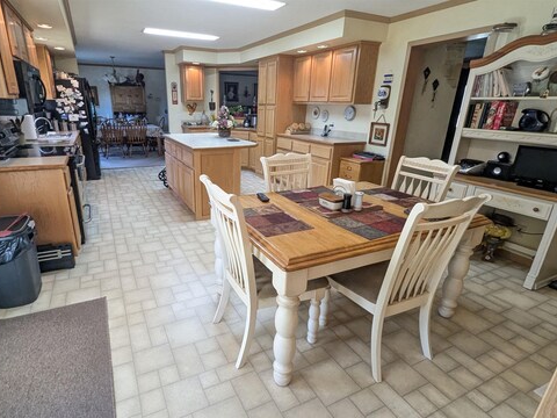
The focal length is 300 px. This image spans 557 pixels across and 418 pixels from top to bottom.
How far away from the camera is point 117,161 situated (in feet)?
22.7

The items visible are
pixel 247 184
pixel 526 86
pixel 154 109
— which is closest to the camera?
pixel 526 86

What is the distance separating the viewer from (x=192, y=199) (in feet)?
12.1

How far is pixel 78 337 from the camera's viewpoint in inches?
67.9

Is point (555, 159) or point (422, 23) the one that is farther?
point (422, 23)

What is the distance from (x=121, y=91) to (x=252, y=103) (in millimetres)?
4384

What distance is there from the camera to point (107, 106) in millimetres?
9711

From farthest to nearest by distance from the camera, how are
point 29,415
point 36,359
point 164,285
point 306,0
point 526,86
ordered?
point 306,0 > point 526,86 > point 164,285 > point 36,359 > point 29,415

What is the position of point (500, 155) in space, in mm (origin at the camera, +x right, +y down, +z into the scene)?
(2040, -504, 3122)

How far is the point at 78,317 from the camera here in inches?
74.1

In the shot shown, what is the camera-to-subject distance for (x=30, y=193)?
7.22ft

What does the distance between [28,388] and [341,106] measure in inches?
198

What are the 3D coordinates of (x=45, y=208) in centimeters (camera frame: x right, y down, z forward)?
(-191, -1, 228)

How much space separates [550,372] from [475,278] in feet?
3.43

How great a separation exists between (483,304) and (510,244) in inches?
42.1

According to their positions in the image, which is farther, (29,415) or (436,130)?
(436,130)

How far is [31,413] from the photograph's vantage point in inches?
49.9

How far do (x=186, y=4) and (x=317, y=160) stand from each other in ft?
8.91

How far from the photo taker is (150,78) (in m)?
10.2

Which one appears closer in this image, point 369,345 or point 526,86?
point 369,345

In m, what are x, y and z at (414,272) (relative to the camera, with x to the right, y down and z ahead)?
(0.66, 0.31, 1.61)

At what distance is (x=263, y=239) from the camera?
1.49m

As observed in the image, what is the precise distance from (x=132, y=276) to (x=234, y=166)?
6.21ft
